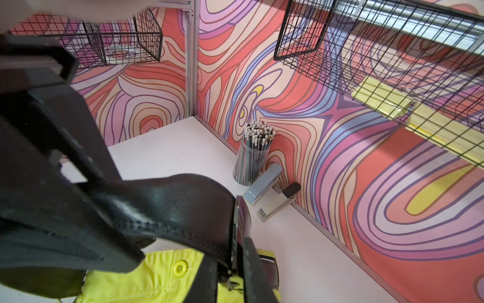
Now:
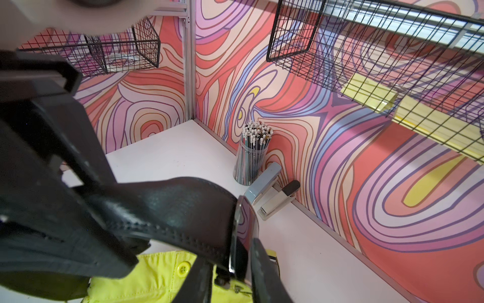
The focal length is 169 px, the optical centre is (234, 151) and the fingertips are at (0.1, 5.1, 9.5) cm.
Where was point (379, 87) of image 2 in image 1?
[394, 92]
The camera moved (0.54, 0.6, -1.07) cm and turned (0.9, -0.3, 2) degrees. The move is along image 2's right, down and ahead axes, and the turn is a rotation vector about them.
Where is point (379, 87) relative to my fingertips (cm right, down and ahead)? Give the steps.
Same point in image 1: (394, 92)
Lens distortion: small
Corrected for the turn = (394, 92) rotated by (-0.9, 0.3, -2) degrees = (393, 89)
Shift in x = 393 - 379 = 14 px
Pixels from centre = 393 - 234 = 159 px
Depth = (focal length * move right - pixels from centre * move ahead) / shift = (169 * 0.54 - 159 * (-1.07)) / 14 = (91.26 - (-170.13)) / 14 = 261.39 / 14 = 18.7 cm
Right of the camera ≈ 16.1 cm
Down from the camera ≈ -6.5 cm
From the fingertips = (right, down, depth) - fingertips = (16.1, -6.5, 18.7) - (0.1, 5.1, 9.5) = (16.0, -11.6, 9.2) cm
Between the fingers? no
